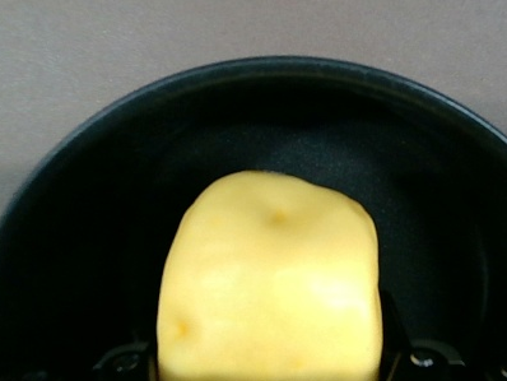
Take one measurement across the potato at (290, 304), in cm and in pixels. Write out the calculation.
Actual span ≈ 5.1 cm
Edge pixels: (158, 304), (380, 304)
Apparent span = 380 - 158 = 222 px
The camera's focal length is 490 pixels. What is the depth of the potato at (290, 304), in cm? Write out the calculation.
Distance = focal length * actual span / apparent span = 490 * 5.1 / 222 = 11.3 cm
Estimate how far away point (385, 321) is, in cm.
13.7
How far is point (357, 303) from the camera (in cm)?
11.2
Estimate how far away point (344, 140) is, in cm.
20.3
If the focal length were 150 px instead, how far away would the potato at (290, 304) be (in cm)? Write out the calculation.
Distance = focal length * actual span / apparent span = 150 * 5.1 / 222 = 3.4 cm
